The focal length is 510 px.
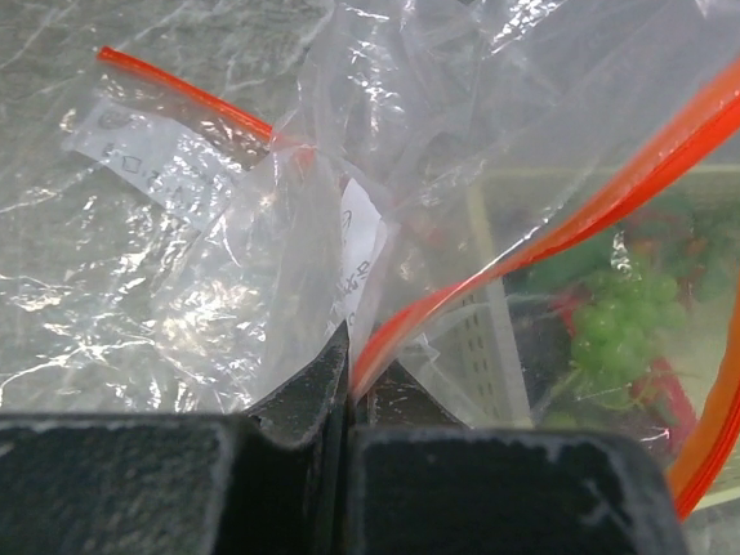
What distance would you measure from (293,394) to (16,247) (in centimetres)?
28.7

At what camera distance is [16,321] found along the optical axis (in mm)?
290

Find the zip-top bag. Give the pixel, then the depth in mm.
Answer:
(205, 256), 326 mm

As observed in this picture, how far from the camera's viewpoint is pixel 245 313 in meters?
0.322

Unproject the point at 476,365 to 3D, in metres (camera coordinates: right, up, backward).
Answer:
(0.073, -0.060, -0.343)

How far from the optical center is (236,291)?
0.325 m

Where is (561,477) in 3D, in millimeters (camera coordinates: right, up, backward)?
(14, -15, -36)

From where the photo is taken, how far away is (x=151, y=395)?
0.296 metres

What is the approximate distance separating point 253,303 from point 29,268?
13.1 cm

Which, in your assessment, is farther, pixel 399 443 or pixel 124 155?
pixel 124 155

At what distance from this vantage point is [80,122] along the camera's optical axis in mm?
331

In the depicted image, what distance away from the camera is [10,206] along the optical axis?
1.007ft

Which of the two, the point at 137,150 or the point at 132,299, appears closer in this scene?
the point at 132,299

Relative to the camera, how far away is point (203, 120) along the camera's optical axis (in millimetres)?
350

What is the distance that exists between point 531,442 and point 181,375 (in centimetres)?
29.6

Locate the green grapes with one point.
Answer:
[618, 321]

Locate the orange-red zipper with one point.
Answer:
(618, 186)

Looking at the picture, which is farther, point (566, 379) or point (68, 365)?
point (566, 379)

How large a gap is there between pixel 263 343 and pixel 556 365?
0.692 feet

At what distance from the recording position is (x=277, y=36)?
0.388 metres
